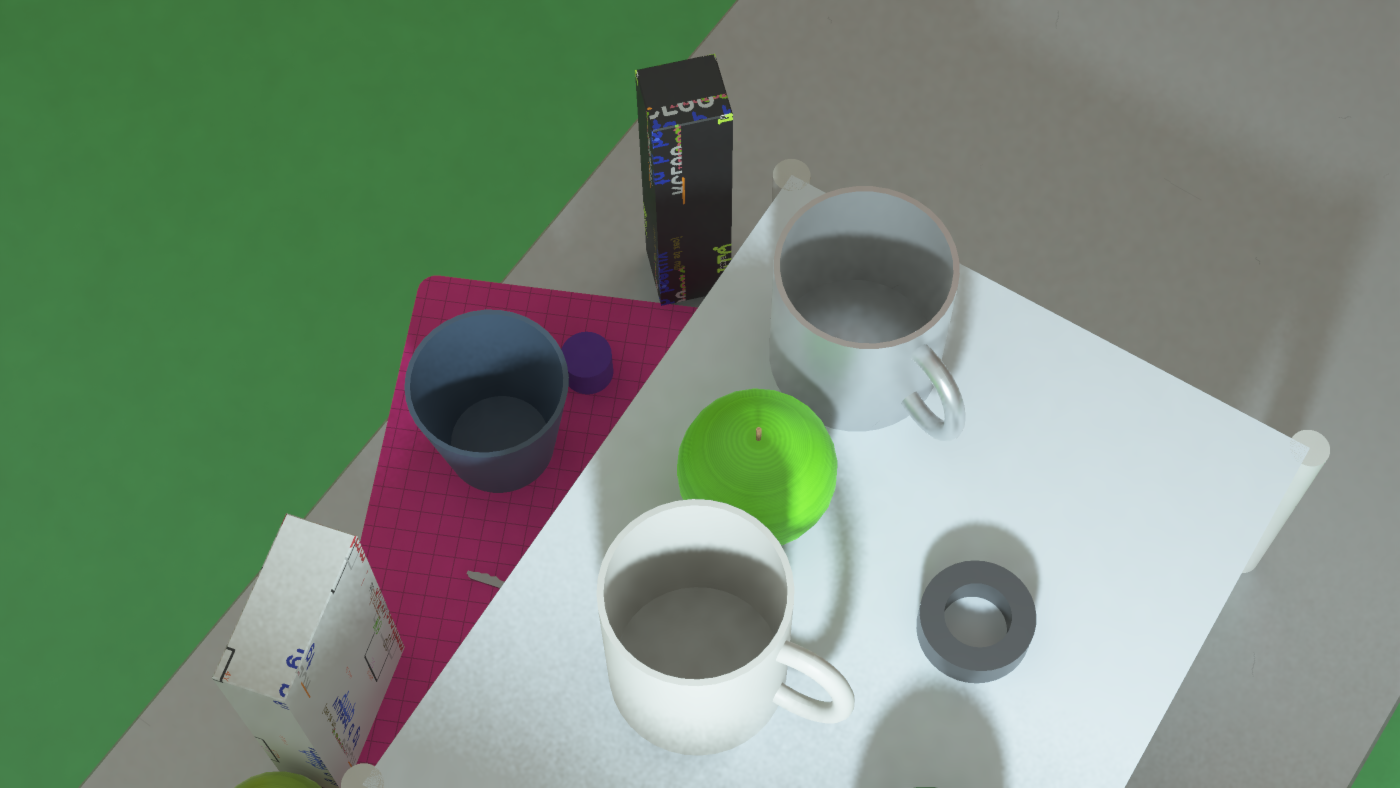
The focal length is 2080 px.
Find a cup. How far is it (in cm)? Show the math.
Location: (489, 397)
Edge pixels: (463, 480), (503, 311)
Size in the image = sqrt((503 - 463)^2 + (480 - 311)^2) = 174 px
Actual size: about 9.7 cm
Depth = focal length * actual size / size in the image = 2080 * 9.7 / 174 = 116.0 cm
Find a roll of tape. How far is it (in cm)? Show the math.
Location: (987, 588)
Edge pixels: (953, 677), (998, 565)
Size in the image = sqrt((998 - 953)^2 + (677 - 565)^2) = 121 px
Actual size: about 5.9 cm
Depth = focal length * actual size / size in the image = 2080 * 5.9 / 121 = 101.4 cm
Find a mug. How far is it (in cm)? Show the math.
Location: (866, 295)
Edge pixels: (867, 186), (867, 430)
Size in the image = 430 - 186 = 244 px
Actual size: about 12.3 cm
Depth = focal length * actual size / size in the image = 2080 * 12.3 / 244 = 104.9 cm
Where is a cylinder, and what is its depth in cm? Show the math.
Location: (588, 362)
Edge pixels: (582, 332), (594, 392)
Size in the image = sqrt((594 - 582)^2 + (392 - 332)^2) = 61 px
Actual size: about 3.6 cm
Depth = focal length * actual size / size in the image = 2080 * 3.6 / 61 = 122.8 cm
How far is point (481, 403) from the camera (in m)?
1.217
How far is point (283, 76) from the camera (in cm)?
221.8
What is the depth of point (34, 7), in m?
2.259
